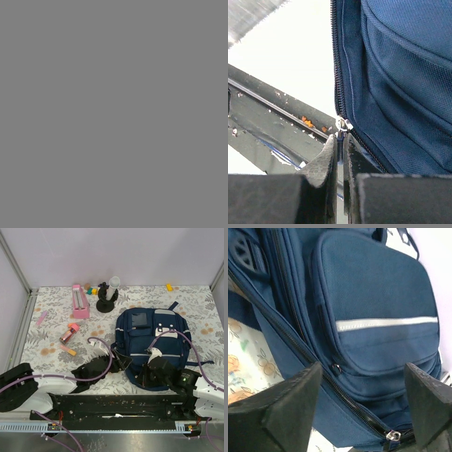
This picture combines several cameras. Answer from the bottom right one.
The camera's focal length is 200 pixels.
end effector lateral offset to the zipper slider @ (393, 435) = 2.9 cm right
